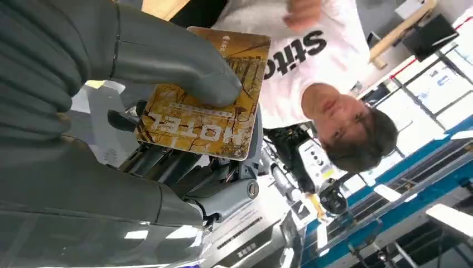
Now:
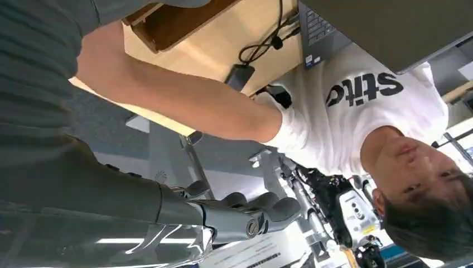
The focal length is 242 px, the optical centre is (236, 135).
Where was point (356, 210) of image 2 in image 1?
[315, 157]
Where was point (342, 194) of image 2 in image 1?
[300, 145]
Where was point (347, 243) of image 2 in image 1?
[310, 190]
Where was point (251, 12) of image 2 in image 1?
out of view
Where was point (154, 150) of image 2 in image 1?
[99, 129]
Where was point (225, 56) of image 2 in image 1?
out of view
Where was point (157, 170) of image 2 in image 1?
[106, 149]
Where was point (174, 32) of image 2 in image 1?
out of view
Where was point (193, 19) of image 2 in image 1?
out of view
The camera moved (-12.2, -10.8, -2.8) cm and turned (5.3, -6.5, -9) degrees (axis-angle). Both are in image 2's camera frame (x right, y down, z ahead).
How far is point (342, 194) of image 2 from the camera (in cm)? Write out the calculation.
In image 1: (300, 145)
Lens distortion: small
Corrected for the turn = (300, 145) rotated by (-5.3, 6.5, 9) degrees = (327, 181)
Parallax in x = 327 - 342 = -15 px
Pixels from centre = 327 - 236 = 91 px
Depth = (focal length * move right - pixels from centre * move ahead) / parallax = (242 * (-12.2) - 91 * (-2.8)) / (-15) = (-2952.4 - (-254.8)) / (-15) = -2697.6 / (-15) = 179.8 cm
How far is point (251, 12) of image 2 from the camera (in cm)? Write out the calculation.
In image 1: out of view, so can't triangulate
Estimated depth: about 41.1 cm
